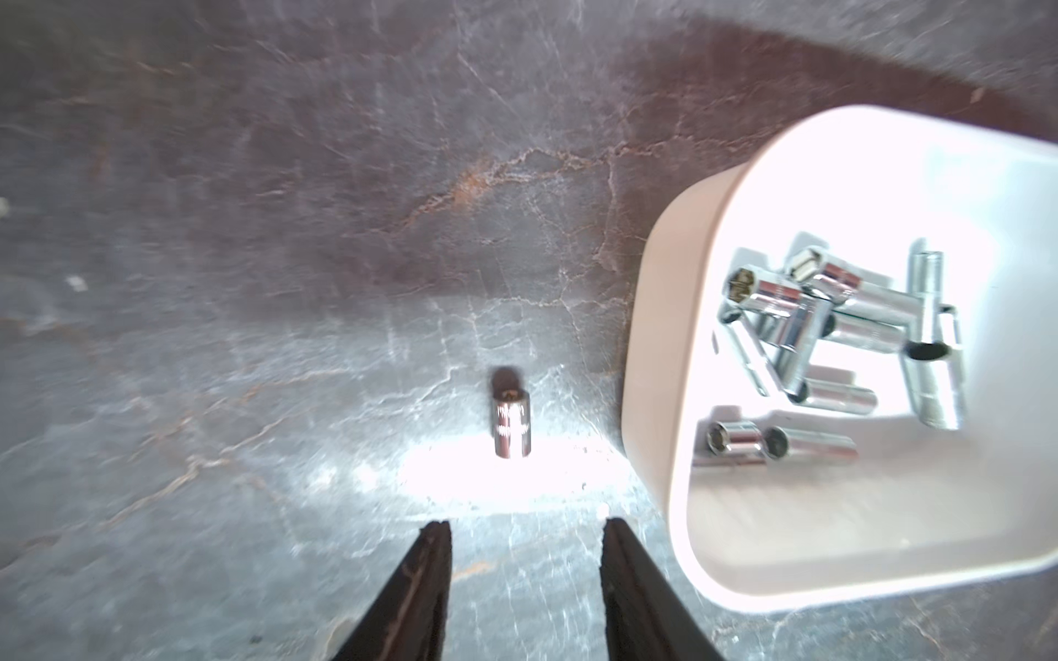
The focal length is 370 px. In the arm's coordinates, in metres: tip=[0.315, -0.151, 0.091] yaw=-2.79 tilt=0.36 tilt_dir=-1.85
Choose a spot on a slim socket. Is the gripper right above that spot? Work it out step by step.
Slim socket: pixel (762, 292)
Where the gripper would land: (489, 417)
Error right in the picture ≈ 0.128 m
Error up in the picture ≈ 0.050 m
Picture right, in the arm's axes = (cos(yaw), sin(yaw)) = (cos(-2.79), sin(-2.79)) = (-0.939, -0.344)
Picture up, in the arm's axes = (-sin(yaw), cos(yaw)) = (0.344, -0.939)
Move = error right × picture right + error up × picture up = 0.128 × (-0.939, -0.344) + 0.050 × (0.344, -0.939) = (-0.103, -0.091) m
Goal = tip + move = (0.315, -0.151) + (-0.103, -0.091) = (0.212, -0.242) m
Distance to move = √((-0.103)² + (-0.091)²) = 0.137 m
Lined up (within 0.02 m)? 0.137 ≥ 0.02, so no
